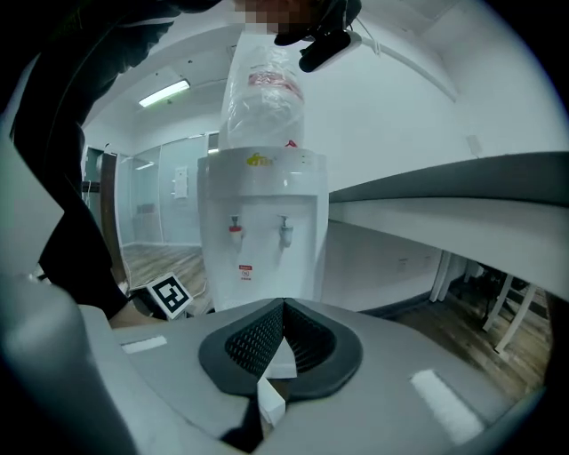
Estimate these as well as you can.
How far away from the viewer does the spot at (x=253, y=318) sit? -> roughly 0.073 m
The dispenser at (x=263, y=231) and the spot at (x=184, y=168): which of them is farther from the lens? -> the spot at (x=184, y=168)
Estimate the distance between the camera and the spot at (x=314, y=305). -> roughly 0.095 m
camera to the spot at (x=287, y=230) distance pls -> roughly 0.294 m
